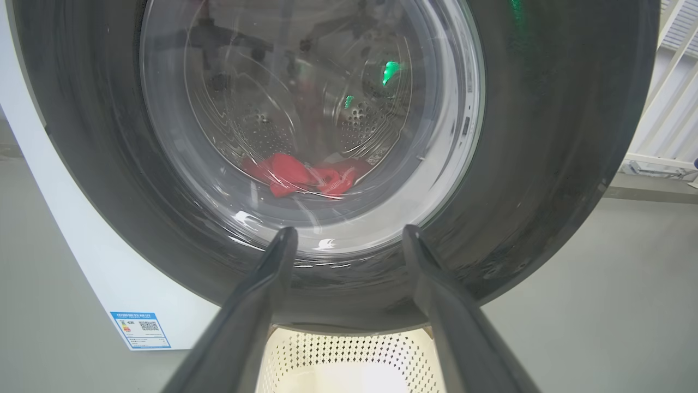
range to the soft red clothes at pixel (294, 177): 39.7 cm
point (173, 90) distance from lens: 28.0 cm
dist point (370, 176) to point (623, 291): 105.5 cm
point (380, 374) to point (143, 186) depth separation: 24.9 cm
